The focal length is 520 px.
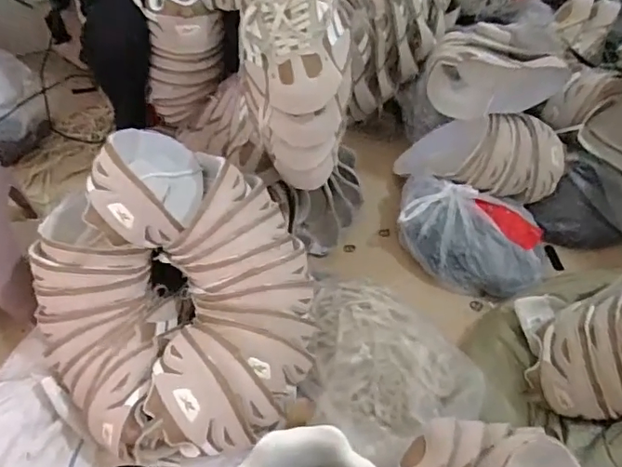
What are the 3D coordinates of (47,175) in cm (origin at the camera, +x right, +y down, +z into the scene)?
(-55.2, -12.2, 108.6)

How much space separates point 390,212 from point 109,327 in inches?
22.88

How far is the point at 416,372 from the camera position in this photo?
0.737 m

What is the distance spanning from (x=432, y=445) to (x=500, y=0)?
117.0 cm

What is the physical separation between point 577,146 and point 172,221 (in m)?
0.755

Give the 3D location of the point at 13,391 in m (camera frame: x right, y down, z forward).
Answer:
(-0.406, 0.215, 0.706)

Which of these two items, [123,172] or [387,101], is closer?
[123,172]

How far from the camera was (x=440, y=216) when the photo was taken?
0.920 metres

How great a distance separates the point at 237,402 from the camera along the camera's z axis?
23.35 inches

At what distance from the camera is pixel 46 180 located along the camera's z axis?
107.8 centimetres

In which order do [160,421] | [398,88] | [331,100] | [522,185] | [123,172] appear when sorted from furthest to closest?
[398,88]
[522,185]
[331,100]
[123,172]
[160,421]

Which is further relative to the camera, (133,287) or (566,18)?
(566,18)

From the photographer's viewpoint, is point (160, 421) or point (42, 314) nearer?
point (160, 421)

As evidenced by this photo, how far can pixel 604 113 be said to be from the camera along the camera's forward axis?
106.2cm

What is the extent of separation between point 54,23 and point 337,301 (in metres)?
0.913

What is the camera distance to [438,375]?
0.761 meters

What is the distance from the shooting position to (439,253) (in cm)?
90.2

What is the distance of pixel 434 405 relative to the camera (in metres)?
0.720

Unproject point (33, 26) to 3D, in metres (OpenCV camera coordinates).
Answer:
(-0.725, -0.542, 1.355)

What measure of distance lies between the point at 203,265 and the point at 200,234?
1.63 inches

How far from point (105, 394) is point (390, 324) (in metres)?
0.401

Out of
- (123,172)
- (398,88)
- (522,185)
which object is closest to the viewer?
(123,172)

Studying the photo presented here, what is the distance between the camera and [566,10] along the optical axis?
1006 mm
